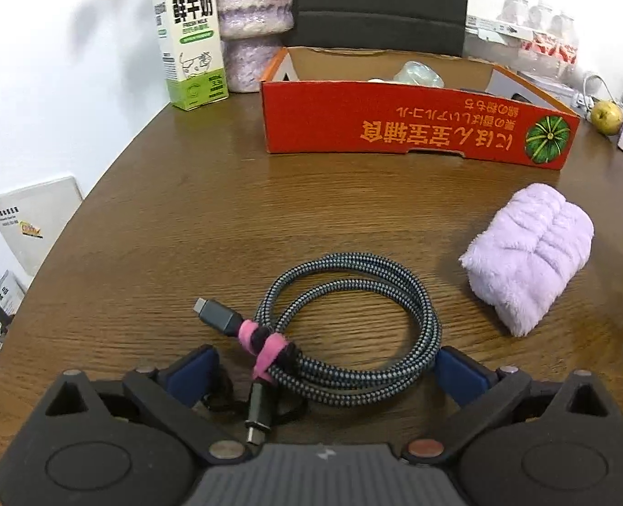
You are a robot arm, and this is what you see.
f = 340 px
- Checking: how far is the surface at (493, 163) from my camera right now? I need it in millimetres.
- Around 300 mm.
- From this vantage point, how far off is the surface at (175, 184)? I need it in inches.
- Depth: 11.1 in.
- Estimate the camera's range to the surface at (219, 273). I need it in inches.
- Depth: 7.9 in.
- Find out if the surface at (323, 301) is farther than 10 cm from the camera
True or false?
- true
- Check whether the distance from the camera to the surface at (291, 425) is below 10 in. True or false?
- true
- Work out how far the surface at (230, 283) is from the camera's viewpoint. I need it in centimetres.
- I'd estimate 19.4 cm.
